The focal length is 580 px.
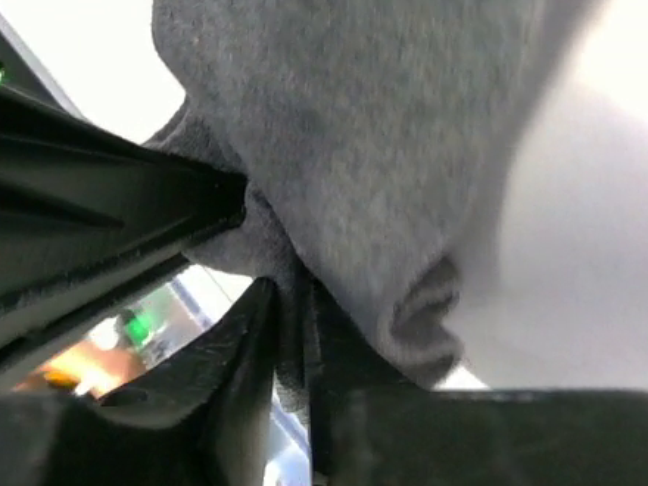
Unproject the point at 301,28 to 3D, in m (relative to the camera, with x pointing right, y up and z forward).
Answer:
(-0.004, 0.037, 0.099)

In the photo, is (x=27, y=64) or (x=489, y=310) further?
(x=27, y=64)

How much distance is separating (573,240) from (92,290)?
10.0cm

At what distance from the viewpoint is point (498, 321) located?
109mm

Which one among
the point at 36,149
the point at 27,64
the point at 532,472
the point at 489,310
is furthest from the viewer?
the point at 27,64

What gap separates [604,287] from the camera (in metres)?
0.083

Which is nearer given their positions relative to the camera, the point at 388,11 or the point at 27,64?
the point at 388,11

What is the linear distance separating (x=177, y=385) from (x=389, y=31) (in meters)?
0.060

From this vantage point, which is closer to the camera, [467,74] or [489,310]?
[467,74]

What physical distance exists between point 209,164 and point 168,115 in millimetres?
53

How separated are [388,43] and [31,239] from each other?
8.3 centimetres

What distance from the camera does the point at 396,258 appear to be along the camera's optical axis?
11.0cm

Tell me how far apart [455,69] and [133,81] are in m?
0.151

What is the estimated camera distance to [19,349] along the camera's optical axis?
0.417ft

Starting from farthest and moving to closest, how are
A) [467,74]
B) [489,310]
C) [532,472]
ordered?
[489,310]
[467,74]
[532,472]

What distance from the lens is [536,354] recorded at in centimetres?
10.6

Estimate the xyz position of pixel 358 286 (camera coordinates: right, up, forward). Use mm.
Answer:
(7, -9, 117)

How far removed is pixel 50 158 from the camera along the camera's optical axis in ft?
0.430

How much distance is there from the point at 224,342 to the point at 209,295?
23.5cm

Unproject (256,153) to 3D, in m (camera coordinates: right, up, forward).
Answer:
(-0.015, 0.020, 0.126)

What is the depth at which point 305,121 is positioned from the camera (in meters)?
0.114

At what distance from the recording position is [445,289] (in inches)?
4.46

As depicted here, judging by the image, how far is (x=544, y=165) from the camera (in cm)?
7.8
